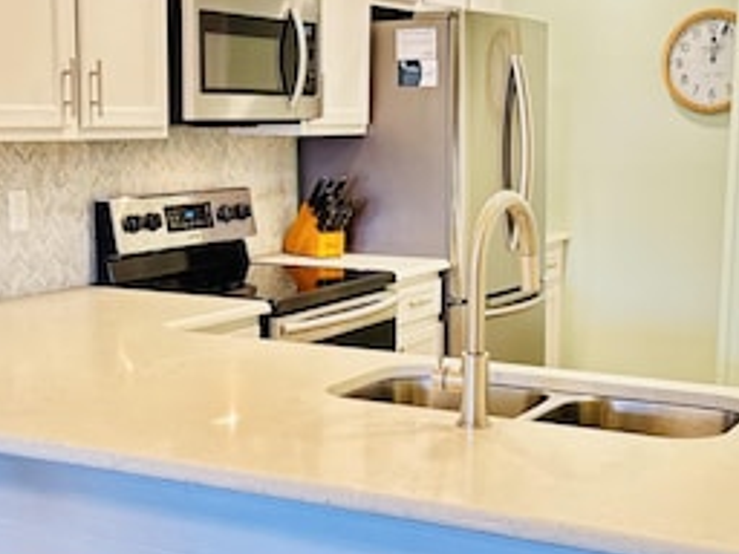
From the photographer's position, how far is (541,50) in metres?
4.88

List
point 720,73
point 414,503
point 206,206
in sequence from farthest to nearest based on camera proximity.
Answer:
point 720,73 → point 206,206 → point 414,503

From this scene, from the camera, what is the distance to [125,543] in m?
2.16

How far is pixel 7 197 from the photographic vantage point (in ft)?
11.0

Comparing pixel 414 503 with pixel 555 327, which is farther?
pixel 555 327

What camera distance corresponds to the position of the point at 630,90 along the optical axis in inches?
209

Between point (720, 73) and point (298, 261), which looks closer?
point (298, 261)

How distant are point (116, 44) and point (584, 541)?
2.17 metres

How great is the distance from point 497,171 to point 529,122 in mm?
301

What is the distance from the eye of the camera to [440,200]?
172 inches

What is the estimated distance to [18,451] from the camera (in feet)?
6.36

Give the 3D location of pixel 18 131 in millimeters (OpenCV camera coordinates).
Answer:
(-834, -346, 2979)

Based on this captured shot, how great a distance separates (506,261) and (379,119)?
70cm

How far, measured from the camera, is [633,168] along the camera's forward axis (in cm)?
534

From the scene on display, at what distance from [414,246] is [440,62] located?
0.64m

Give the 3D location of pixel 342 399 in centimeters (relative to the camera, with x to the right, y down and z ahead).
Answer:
(-5, 22, 222)

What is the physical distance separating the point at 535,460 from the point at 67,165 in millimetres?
2132

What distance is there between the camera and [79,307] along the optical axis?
10.7ft

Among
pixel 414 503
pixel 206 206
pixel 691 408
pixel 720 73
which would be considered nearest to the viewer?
pixel 414 503

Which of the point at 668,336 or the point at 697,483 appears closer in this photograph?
the point at 697,483

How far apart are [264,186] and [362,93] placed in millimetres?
478

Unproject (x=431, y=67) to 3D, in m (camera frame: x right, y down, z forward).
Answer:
(0.21, -0.72, 4.34)

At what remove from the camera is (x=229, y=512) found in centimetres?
205
